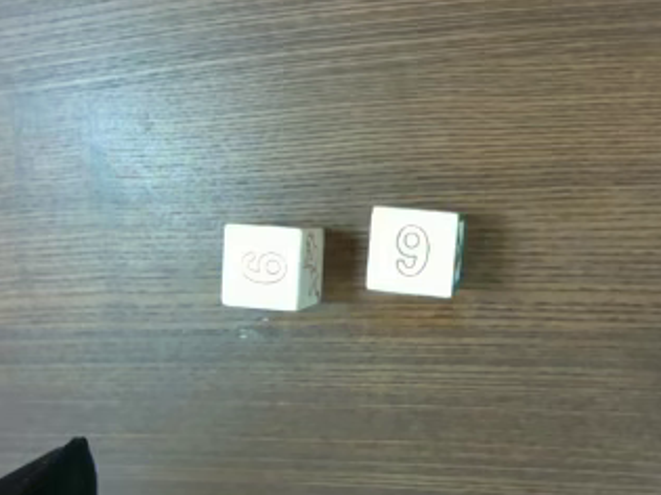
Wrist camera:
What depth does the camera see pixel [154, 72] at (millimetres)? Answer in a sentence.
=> In camera coordinates, pixel [154, 72] has a depth of 291 mm.
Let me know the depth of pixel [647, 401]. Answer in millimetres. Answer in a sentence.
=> The depth of pixel [647, 401] is 243 mm.
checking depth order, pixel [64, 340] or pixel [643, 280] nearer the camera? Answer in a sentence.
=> Between pixel [64, 340] and pixel [643, 280], the one that comes first in depth is pixel [643, 280].
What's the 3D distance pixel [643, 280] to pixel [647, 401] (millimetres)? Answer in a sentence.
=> Pixel [647, 401] lies at a distance from pixel [643, 280] of about 46 mm.
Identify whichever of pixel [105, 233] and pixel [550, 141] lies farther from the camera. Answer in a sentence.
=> Measured from the camera, the farther of pixel [105, 233] and pixel [550, 141] is pixel [105, 233].
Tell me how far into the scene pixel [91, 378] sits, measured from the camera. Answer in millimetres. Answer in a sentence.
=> From the lens, pixel [91, 378] is about 307 mm away.
